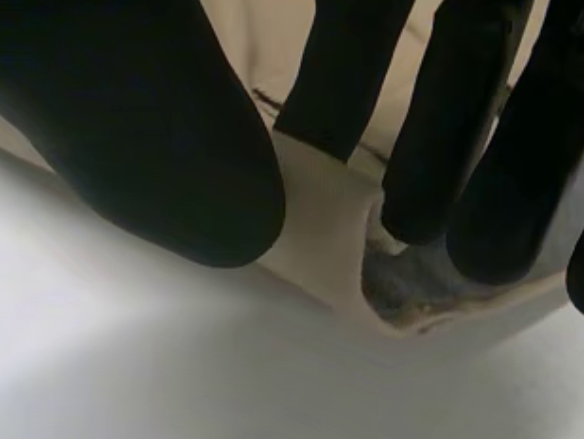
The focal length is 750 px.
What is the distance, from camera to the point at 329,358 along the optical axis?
171 millimetres

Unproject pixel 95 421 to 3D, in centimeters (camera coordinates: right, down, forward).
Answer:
(-3.8, 3.9, 14.5)

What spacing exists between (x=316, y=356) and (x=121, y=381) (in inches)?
1.71

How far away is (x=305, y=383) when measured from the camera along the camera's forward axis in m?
0.16

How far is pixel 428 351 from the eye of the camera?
183mm

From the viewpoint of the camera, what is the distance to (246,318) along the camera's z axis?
0.17 metres

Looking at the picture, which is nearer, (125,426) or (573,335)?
(125,426)

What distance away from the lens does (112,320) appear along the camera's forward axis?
16.4 centimetres

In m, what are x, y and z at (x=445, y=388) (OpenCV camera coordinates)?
(0.037, 0.041, 0.174)

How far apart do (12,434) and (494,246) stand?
9.3 cm

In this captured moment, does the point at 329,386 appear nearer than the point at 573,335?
Yes

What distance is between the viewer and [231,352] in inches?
6.50

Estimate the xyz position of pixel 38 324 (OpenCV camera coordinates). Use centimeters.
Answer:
(-5.2, 2.2, 15.9)

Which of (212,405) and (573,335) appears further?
(573,335)

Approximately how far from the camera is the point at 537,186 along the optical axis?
0.404 feet

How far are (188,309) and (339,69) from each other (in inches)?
2.46

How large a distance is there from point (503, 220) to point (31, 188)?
116 mm

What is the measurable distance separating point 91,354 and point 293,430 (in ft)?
0.14

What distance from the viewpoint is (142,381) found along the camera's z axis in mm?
154

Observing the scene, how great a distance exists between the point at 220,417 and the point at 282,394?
1.5cm

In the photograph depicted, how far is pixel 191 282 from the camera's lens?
177 millimetres
